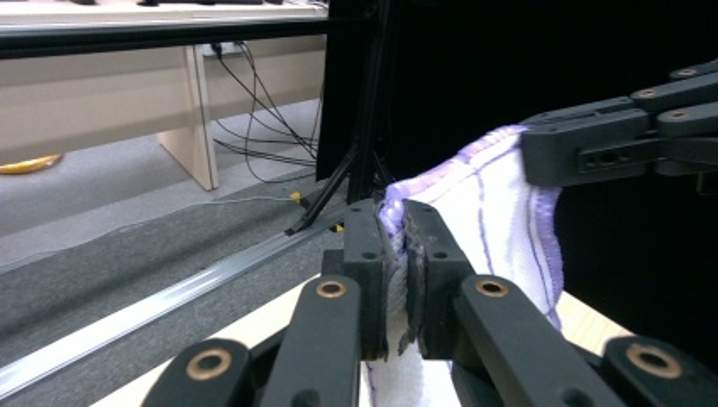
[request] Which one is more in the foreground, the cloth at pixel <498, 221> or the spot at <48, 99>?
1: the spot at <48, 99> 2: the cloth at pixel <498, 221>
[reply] 2
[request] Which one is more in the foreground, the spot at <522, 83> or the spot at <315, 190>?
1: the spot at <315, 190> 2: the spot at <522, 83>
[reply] 2
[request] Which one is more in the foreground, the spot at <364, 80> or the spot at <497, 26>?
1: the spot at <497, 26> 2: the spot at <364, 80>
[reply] 1
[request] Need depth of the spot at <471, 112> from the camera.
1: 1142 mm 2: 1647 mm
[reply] 1
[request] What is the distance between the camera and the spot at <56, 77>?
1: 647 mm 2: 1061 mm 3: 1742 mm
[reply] 2
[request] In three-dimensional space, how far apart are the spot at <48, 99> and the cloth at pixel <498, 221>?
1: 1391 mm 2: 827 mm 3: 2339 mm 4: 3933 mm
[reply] 1
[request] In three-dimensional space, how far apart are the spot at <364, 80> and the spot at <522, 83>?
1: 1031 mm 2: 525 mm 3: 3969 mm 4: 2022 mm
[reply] 2
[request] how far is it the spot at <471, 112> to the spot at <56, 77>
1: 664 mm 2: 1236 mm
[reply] 2
